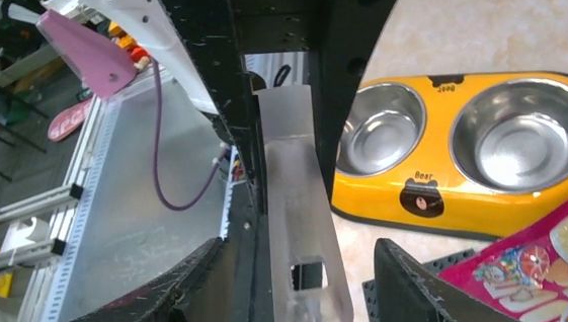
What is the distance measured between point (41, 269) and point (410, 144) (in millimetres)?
739

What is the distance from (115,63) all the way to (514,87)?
838mm

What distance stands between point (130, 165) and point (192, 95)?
0.383 m

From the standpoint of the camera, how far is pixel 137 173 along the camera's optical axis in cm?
84.2

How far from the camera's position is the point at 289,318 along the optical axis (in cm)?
12.7

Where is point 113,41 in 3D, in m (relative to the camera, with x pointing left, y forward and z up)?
(0.398, 1.073, 0.281)

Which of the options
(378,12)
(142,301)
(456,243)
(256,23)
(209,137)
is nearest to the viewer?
(142,301)

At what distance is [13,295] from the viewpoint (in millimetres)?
869

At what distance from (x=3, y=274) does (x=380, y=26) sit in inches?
39.18

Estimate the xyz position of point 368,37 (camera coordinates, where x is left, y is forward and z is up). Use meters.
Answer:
(-0.029, 0.152, 0.042)

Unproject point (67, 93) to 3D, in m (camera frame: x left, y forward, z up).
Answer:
(1.526, 3.221, 0.472)

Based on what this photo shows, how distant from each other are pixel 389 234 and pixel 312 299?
40.2 centimetres

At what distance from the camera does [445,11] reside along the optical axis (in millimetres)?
635

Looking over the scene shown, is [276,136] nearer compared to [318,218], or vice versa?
[318,218]

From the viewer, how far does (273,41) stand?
199 mm

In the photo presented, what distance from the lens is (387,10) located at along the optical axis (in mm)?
140

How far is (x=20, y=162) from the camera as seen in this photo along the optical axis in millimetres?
3080

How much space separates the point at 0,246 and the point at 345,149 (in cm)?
81.2

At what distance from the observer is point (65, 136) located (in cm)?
291.4

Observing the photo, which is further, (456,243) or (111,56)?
(111,56)

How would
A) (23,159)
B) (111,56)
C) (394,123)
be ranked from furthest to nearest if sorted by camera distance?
(23,159)
(111,56)
(394,123)

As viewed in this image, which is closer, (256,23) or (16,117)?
(256,23)

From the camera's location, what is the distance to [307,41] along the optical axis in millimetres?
196
